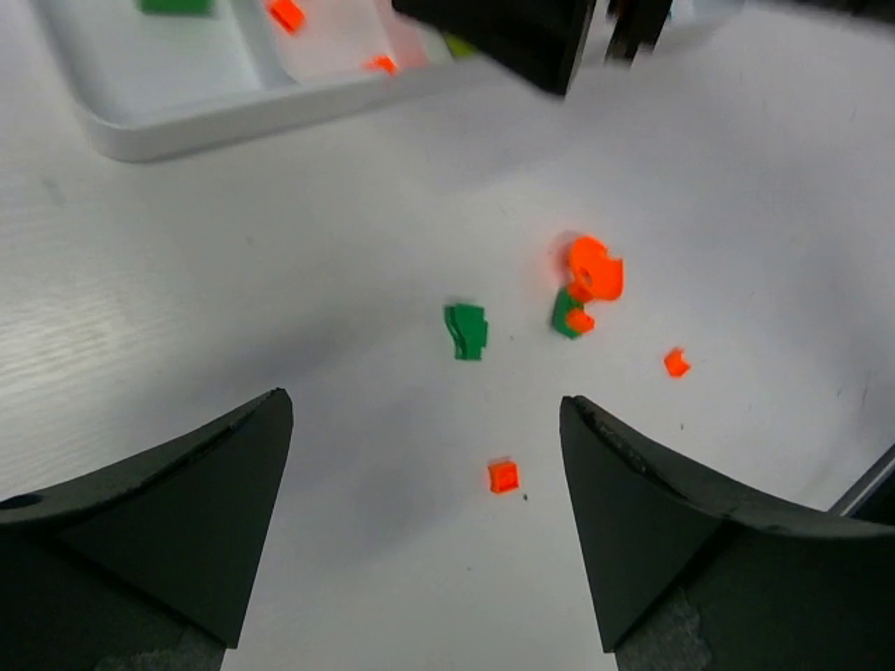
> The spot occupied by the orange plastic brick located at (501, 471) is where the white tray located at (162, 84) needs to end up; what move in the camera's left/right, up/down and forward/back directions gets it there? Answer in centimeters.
right by 16.8 centimeters / down by 20.2 centimeters / forward by 7.8 centimeters
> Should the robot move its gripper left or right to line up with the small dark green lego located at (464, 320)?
right
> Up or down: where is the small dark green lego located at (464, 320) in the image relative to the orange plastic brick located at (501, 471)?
up
